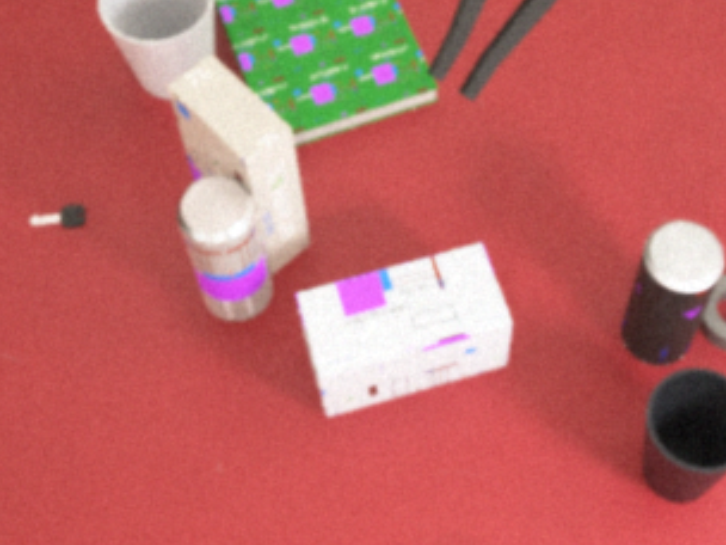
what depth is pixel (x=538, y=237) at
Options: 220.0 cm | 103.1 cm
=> 103.1 cm
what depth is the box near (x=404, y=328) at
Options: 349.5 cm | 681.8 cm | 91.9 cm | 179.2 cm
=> 91.9 cm
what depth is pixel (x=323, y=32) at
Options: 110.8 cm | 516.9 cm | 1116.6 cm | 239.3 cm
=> 110.8 cm
